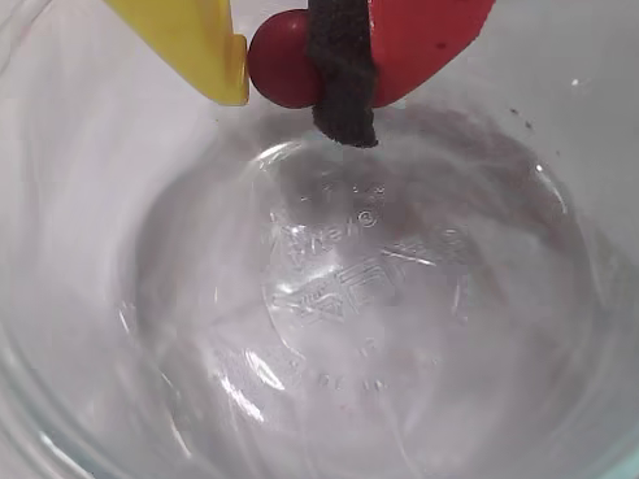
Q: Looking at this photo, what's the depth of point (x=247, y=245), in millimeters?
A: 120 millimeters
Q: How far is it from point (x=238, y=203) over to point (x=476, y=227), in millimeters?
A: 90 millimeters
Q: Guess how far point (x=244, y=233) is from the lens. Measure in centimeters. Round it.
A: 12 centimeters
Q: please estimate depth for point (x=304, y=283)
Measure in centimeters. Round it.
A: 12 centimeters
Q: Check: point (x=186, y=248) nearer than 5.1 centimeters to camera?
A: no
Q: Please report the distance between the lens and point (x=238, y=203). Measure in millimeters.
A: 121 millimeters
